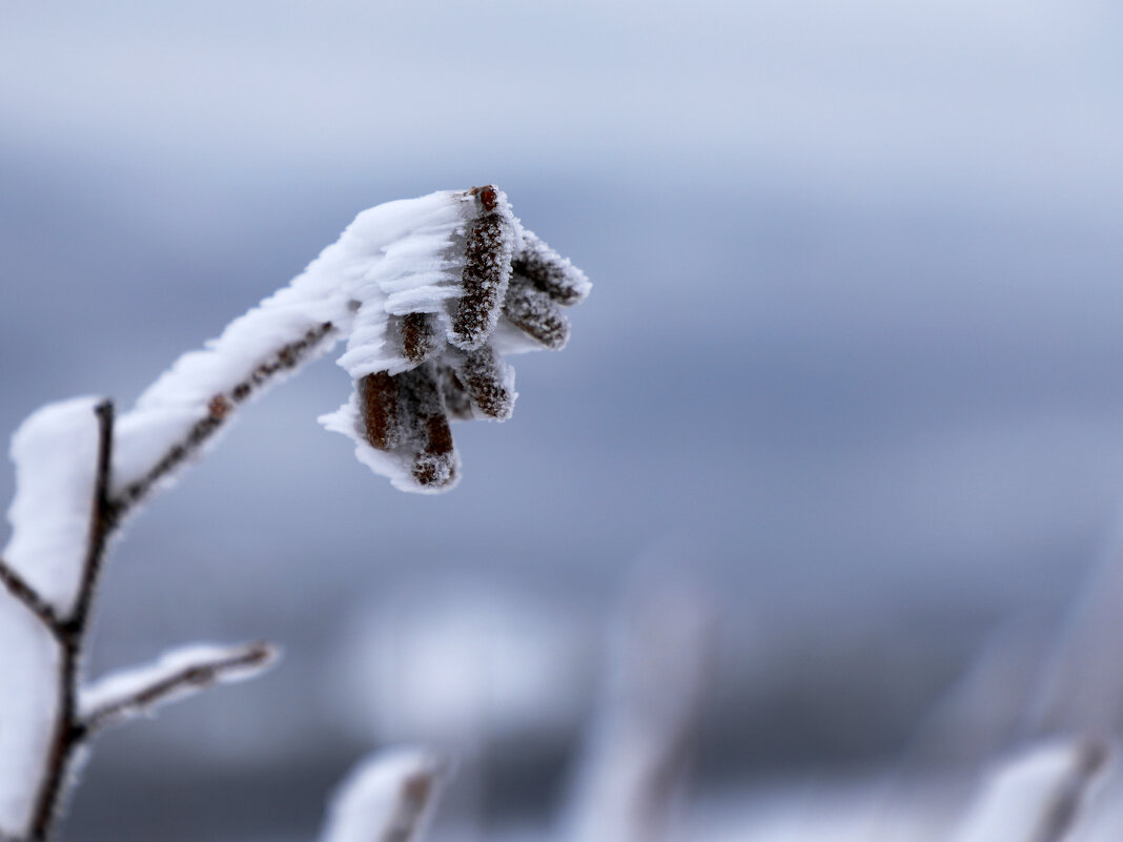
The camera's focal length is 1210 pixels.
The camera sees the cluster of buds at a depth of 17 centimeters.
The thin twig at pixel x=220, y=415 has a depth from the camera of 17 centimeters.
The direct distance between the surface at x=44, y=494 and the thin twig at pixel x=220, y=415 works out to 3 centimeters.
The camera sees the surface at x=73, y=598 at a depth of 17 centimeters.
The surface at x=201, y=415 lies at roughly 17 centimeters from the camera.
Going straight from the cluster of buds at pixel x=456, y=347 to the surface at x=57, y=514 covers 6 centimeters.
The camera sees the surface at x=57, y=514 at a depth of 17 centimeters.
